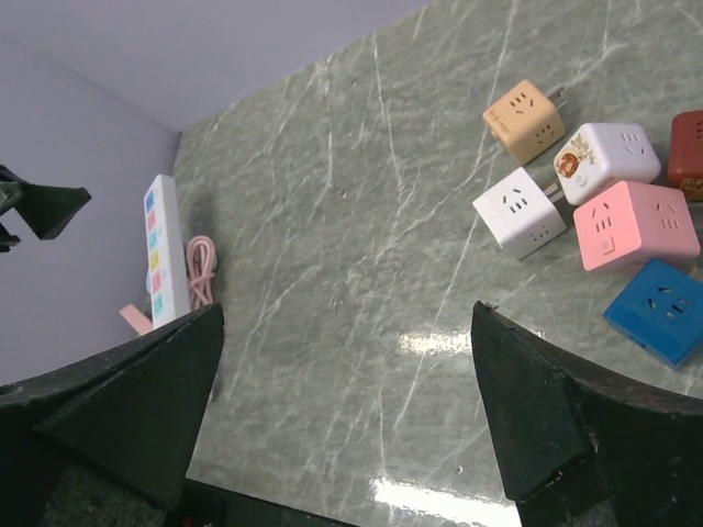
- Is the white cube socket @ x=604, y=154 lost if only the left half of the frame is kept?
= yes
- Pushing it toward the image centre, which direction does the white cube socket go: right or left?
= left
